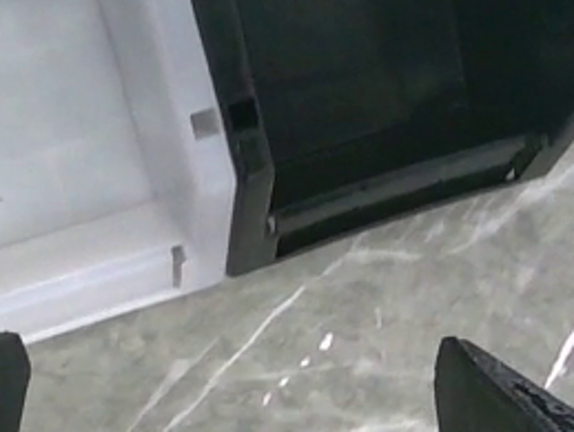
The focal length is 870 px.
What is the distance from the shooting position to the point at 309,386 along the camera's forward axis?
1.070 ft

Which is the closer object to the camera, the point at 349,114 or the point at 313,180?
the point at 313,180

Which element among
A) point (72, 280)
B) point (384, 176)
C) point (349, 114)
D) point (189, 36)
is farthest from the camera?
point (349, 114)

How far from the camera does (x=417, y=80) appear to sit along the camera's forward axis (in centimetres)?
31.4

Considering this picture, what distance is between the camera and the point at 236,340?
313 mm

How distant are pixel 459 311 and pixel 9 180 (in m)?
0.177

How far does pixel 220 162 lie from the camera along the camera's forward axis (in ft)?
0.717

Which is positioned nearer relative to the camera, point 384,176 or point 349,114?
point 384,176

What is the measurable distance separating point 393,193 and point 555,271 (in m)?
0.108

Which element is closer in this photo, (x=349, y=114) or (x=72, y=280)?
(x=72, y=280)

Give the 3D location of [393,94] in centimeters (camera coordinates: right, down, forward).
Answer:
(3.8, -4.3, 31.2)

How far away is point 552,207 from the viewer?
13.67 inches

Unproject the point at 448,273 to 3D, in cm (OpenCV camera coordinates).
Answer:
(6.2, 2.2, 33.7)

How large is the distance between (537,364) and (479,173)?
0.110 metres

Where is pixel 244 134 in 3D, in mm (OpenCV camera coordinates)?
(-11, -20, 218)

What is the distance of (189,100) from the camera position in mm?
214

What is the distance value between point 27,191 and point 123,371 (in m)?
0.071

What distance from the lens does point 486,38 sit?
0.984 ft

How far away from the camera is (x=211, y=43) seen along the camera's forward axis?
0.693ft

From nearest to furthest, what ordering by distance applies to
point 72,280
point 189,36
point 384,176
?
point 189,36 < point 72,280 < point 384,176

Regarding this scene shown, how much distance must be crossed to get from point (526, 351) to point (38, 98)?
0.215 metres

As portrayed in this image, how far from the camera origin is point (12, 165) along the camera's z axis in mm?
277

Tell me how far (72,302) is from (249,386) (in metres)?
0.092
